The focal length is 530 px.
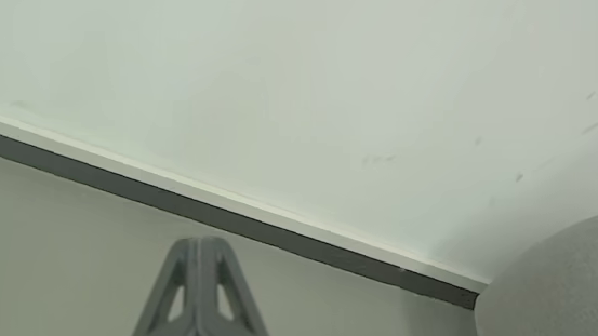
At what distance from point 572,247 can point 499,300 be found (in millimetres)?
108

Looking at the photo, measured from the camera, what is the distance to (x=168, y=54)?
2.125 feet

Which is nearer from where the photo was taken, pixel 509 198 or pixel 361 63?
pixel 361 63

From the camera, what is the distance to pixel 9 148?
68.7 cm

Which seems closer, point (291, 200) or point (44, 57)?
point (44, 57)

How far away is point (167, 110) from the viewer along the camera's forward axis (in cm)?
68.5

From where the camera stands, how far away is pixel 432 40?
672 mm

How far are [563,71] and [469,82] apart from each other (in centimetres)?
10.8

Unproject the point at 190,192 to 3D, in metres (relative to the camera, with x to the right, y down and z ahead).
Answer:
(-0.153, 0.035, 0.743)

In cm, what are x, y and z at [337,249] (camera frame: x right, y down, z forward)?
(6.1, 12.7, 82.8)

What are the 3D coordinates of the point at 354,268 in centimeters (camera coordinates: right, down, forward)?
(8.8, 16.1, 85.0)

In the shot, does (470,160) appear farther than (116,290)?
Yes

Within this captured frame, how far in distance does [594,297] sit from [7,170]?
74.0cm

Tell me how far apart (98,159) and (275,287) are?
31.5cm

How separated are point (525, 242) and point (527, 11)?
351 mm

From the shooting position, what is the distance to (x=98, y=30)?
24.55 inches

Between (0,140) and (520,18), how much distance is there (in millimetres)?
674

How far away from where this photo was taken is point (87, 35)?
0.62m

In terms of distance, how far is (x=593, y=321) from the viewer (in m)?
0.58

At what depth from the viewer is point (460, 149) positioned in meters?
0.75

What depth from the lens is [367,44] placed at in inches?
26.25
